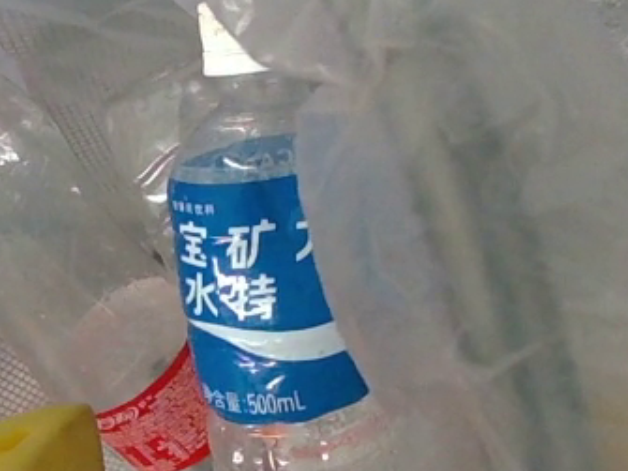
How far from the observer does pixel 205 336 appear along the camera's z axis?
0.135 meters

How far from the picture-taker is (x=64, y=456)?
0.085 m

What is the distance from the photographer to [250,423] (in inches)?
5.32

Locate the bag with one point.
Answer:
(503, 273)

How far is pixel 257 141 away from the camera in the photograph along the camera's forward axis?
0.127 metres

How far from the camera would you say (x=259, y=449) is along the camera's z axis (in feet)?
0.448

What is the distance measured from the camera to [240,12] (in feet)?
0.391

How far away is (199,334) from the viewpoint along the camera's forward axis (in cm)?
13.7

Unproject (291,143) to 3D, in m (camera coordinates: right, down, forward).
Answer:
(-0.004, -0.016, 0.126)

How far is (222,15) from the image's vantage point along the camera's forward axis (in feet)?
0.393

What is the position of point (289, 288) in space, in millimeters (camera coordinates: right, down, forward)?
(-4, 9, 127)
